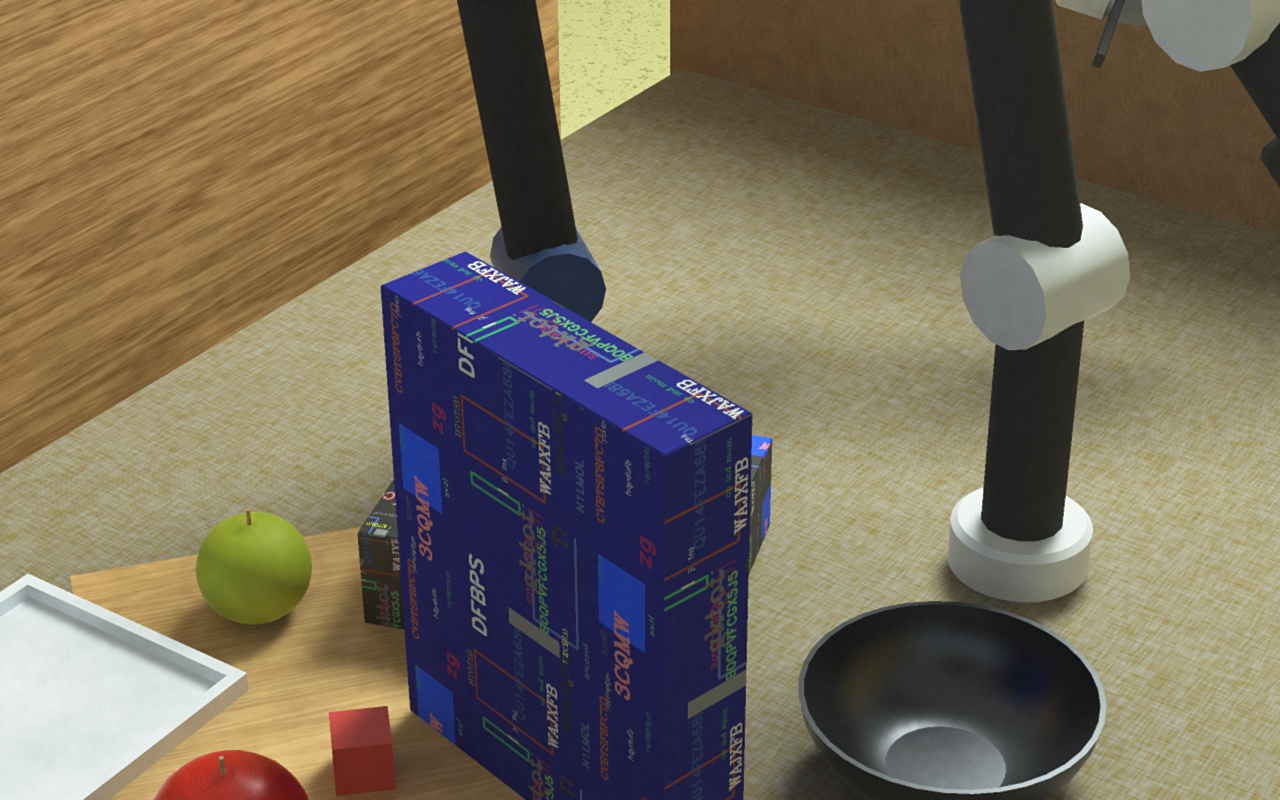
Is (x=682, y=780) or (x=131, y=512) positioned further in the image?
(x=131, y=512)

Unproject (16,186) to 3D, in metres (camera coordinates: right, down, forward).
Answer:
(-0.436, -0.149, 1.683)

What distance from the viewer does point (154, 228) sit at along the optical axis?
1812mm

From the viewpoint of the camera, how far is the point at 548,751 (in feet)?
4.05

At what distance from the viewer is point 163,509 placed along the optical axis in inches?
59.40

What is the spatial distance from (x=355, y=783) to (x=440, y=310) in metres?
0.27

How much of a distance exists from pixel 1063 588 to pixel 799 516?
0.17 meters

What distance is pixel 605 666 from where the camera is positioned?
1163mm

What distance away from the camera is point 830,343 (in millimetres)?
1680

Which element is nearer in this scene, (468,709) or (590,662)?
(590,662)

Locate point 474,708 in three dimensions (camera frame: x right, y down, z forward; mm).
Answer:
(-88, 164, 1279)

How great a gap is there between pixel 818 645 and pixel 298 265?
0.80 metres

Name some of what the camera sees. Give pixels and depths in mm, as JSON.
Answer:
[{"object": "box", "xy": [566, 544], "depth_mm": 1150}, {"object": "cube", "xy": [362, 750], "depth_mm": 1264}]

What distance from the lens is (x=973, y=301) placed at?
1.35m

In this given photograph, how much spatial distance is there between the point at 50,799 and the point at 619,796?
31.0cm

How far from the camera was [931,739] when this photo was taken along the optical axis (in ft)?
4.29

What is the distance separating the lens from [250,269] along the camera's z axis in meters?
1.92
